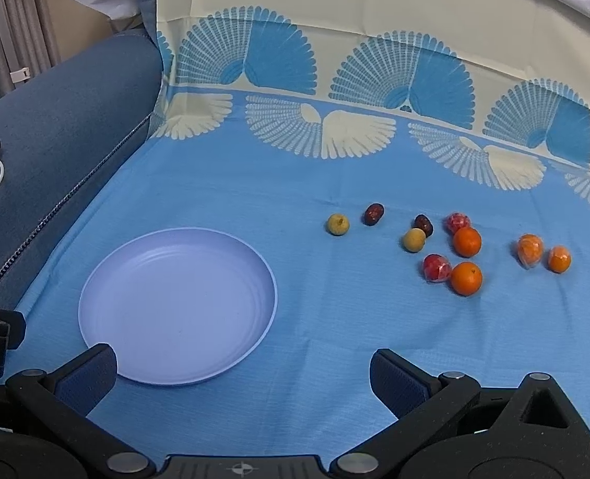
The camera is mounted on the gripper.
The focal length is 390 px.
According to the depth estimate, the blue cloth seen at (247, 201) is 52.9 centimetres from the camera.
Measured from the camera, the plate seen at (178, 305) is 38.4 centimetres away.
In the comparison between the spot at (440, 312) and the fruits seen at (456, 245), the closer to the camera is the spot at (440, 312).
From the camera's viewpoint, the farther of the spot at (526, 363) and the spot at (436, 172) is the spot at (436, 172).
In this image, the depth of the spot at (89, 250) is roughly 43.3 centimetres.
